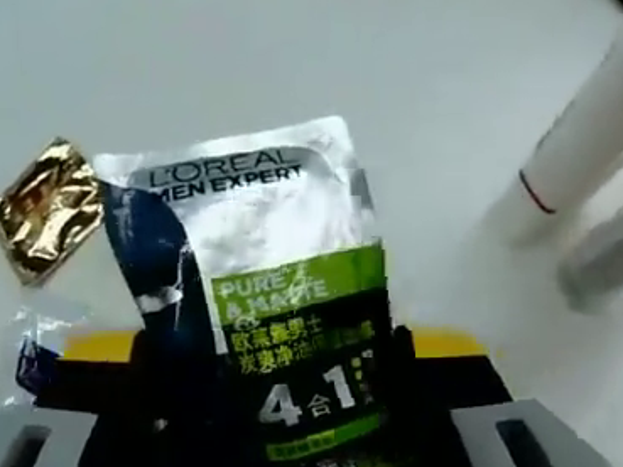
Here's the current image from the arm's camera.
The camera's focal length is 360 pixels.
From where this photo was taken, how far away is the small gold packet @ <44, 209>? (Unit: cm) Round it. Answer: 14cm.
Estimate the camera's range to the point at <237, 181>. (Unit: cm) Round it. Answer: 15cm.
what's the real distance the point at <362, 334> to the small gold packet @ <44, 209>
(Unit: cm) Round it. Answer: 15cm.
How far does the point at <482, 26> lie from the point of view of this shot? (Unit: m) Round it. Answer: 0.25m.
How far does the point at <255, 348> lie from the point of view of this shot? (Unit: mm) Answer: 125mm.
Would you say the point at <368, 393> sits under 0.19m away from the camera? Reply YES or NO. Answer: YES.
